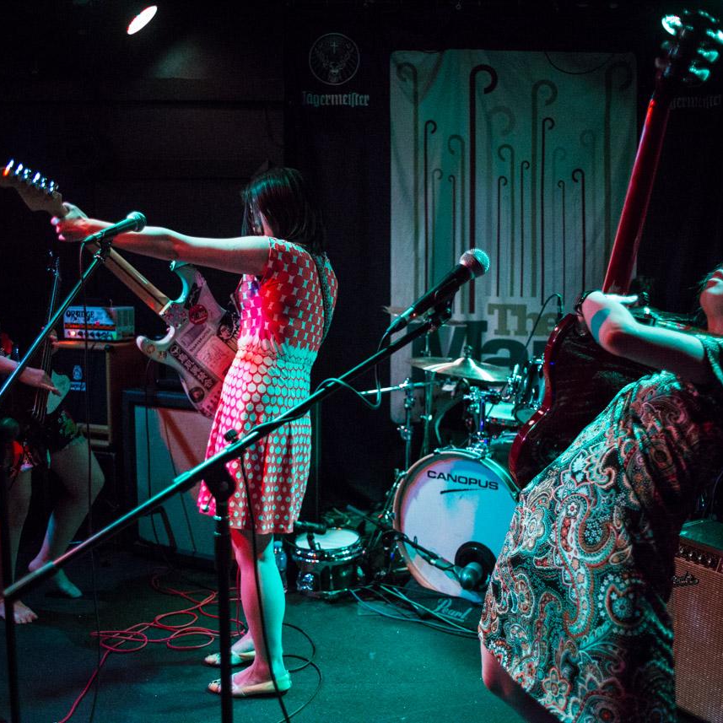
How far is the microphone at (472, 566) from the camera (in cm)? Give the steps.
Opposite edges: (475, 541), (476, 592)
Actual size across the line of sight ≈ 24.6 cm
Size in pixels = √((476 - 475)² + (592 - 541)²) = 51 px
Focal length ≈ 740 px
Distance = focal length · actual size / size in pixels = 740 · 24.6 / 51 = 356.9 cm
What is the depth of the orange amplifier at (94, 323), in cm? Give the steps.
Opposite edges: (62, 323), (134, 324)
Actual size across the line of sight ≈ 40.9 cm
Size in pixels = √((134 - 62)² + (324 - 323)²) = 72 px
Distance = focal length · actual size / size in pixels = 740 · 40.9 / 72 = 420.4 cm
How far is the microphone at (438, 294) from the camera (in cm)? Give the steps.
Opposite edges: (386, 335), (482, 250)
Actual size across the line of sight ≈ 29.5 cm
Size in pixels = √((482 - 386)² + (335 - 250)²) = 128 px
Distance = focal length · actual size / size in pixels = 740 · 29.5 / 128 = 170.5 cm
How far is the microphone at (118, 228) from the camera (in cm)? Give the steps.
Opposite edges: (82, 242), (145, 217)
Actual size across the line of sight ≈ 17.4 cm
Size in pixels = √((145 - 82)² + (242 - 217)²) = 68 px
Distance = focal length · actual size / size in pixels = 740 · 17.4 / 68 = 189.4 cm
